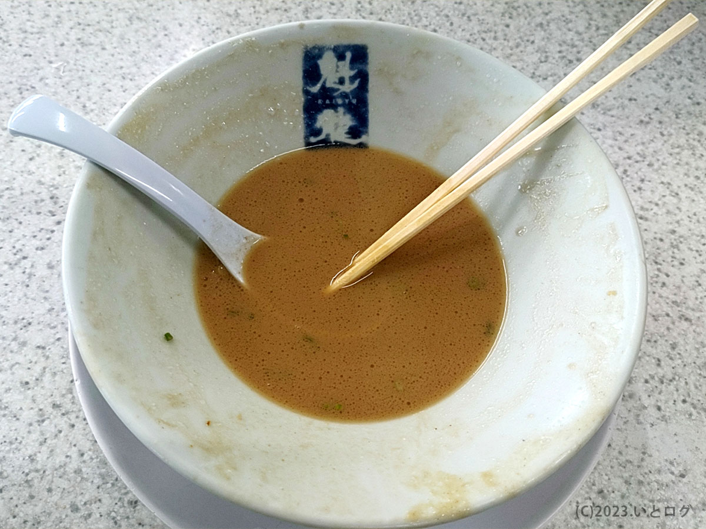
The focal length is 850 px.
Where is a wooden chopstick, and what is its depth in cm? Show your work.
Position in the image: (505, 156)
Endpoints: (329, 289), (694, 18)
Size in pixels = sqrt((694 - 329)**2 + (289 - 18)**2) = 455 px
True size ~ 16.5 cm
Depth = focal length * true size / size in pixels = 850 * 16.5 / 455 = 30.8 cm
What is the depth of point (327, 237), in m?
0.335
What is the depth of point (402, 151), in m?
0.353
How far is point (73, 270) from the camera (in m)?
0.261
